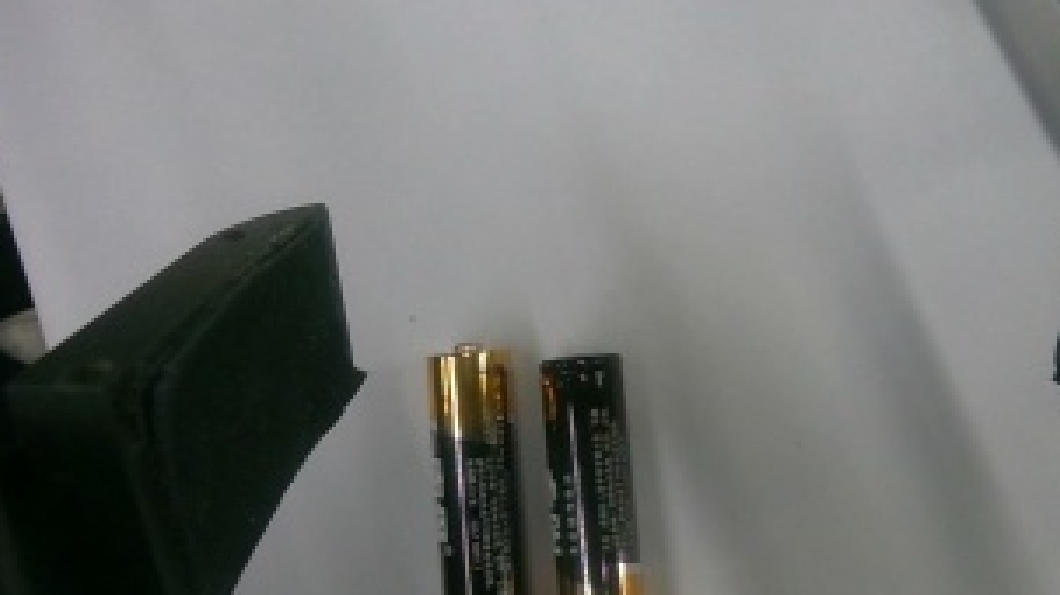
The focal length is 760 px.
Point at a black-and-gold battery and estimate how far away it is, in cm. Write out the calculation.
Position in the image: (484, 589)
Opposite edges: (437, 504), (517, 499)
Apparent size = √((517 − 437)² + (504 − 499)²) = 80 px
Physical size ≈ 1.3 cm
Distance from the camera = focal length × physical size / apparent size = 760 × 1.3 / 80 = 12.3 cm
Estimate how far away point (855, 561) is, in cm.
13.1
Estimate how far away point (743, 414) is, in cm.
13.5
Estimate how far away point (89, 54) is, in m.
0.150
